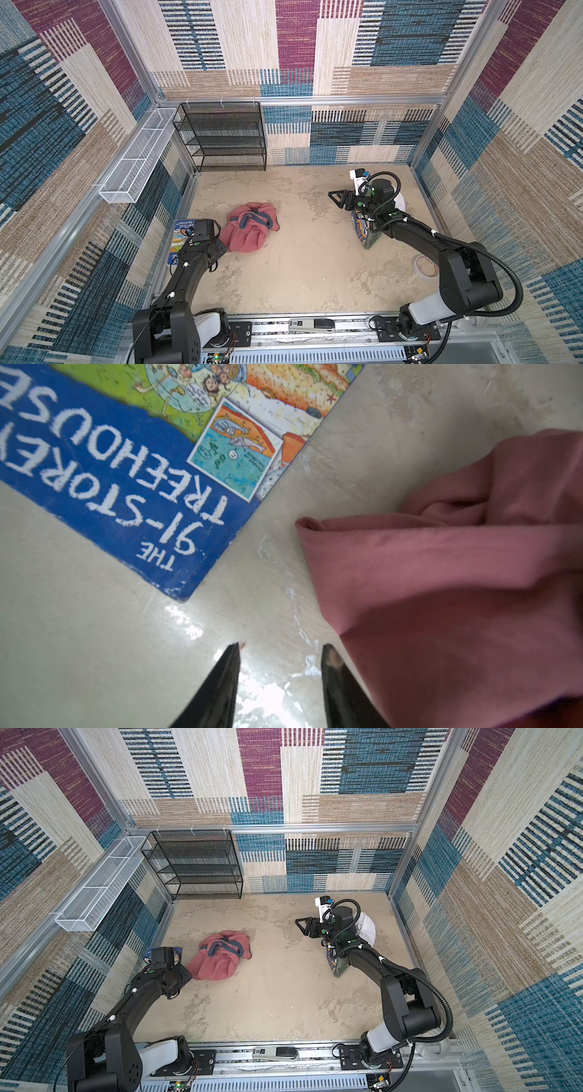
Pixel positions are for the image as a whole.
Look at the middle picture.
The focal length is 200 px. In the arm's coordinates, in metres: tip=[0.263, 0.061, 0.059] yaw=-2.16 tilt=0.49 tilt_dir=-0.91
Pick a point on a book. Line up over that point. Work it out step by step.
Book: at (126, 474)
Going straight down, the gripper lands at: (266, 618)
Error right in the picture: about -0.073 m
Error up in the picture: about 0.082 m
Picture right, in the arm's axes = (cos(yaw), sin(yaw)) = (cos(-2.16), sin(-2.16)) = (-0.556, -0.831)
Picture up, in the arm's axes = (-sin(yaw), cos(yaw)) = (0.831, -0.556)
Move = error right * picture right + error up * picture up = -0.073 * (-0.556, -0.831) + 0.082 * (0.831, -0.556) = (0.109, 0.015) m
Target = tip + move = (0.263, 0.061) + (0.109, 0.015) = (0.372, 0.076) m
Length of the move = sqrt(0.109^2 + 0.015^2) = 0.110 m
Lined up before moving (within 0.02 m)? 0.110 >= 0.02, so no
